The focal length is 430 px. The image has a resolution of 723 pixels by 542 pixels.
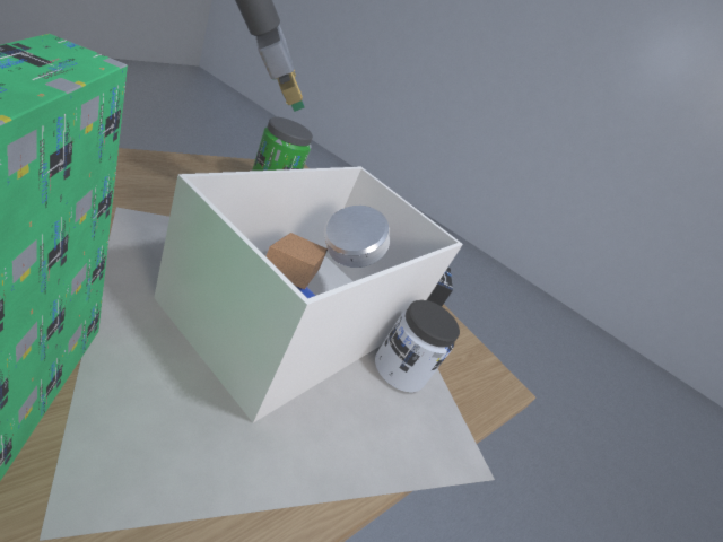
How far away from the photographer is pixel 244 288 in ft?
1.305

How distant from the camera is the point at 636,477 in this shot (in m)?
2.081

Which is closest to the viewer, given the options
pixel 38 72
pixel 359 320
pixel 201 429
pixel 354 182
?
pixel 38 72

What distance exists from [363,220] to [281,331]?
228 millimetres

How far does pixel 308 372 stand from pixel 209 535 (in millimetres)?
170

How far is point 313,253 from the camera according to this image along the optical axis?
52.7 cm

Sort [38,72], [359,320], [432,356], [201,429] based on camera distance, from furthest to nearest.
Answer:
1. [432,356]
2. [359,320]
3. [201,429]
4. [38,72]

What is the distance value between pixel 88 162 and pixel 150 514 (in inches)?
10.77

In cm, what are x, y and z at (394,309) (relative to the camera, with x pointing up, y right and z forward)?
(-5.0, 4.3, 54.7)

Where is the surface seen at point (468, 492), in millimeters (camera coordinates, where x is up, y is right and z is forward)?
(-839, 403, 1613)

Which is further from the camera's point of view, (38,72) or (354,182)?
(354,182)

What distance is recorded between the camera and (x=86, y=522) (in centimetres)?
32.0

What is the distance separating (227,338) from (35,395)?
15.8 centimetres

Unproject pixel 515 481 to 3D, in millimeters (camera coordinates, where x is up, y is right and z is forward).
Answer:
(-863, 632, 1750)

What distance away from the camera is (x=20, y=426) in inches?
12.70

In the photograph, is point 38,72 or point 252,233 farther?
point 252,233

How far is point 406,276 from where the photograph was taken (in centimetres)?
49.0

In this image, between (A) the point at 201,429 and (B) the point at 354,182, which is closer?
(A) the point at 201,429

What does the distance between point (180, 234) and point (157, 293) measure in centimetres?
10.1

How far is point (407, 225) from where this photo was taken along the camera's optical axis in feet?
2.036

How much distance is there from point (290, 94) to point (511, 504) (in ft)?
5.617

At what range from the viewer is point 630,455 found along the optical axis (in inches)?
86.40

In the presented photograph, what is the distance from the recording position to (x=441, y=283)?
2.289 ft
